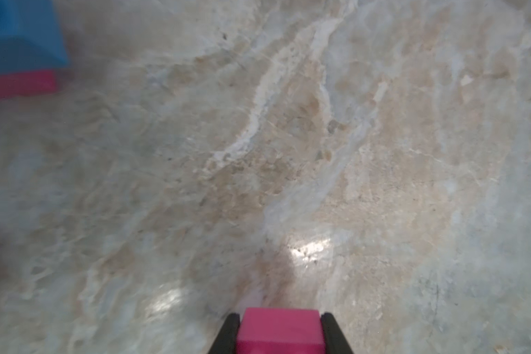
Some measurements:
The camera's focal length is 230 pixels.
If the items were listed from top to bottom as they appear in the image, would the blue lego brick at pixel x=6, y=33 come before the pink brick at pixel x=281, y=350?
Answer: yes
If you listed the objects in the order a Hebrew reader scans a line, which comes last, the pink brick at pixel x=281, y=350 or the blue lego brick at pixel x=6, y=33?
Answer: the blue lego brick
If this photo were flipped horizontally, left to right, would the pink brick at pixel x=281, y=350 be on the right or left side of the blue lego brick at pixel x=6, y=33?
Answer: left
